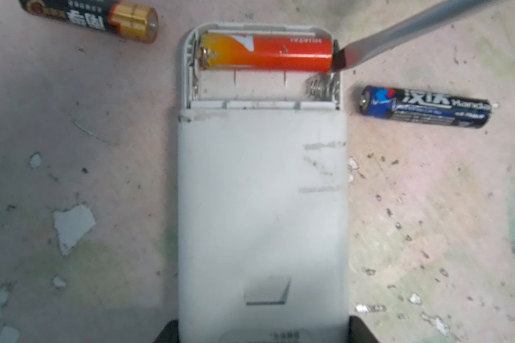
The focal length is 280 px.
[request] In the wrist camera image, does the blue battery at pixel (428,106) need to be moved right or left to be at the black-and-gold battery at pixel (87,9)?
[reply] left
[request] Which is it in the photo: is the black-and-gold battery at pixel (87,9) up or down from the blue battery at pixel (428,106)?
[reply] up
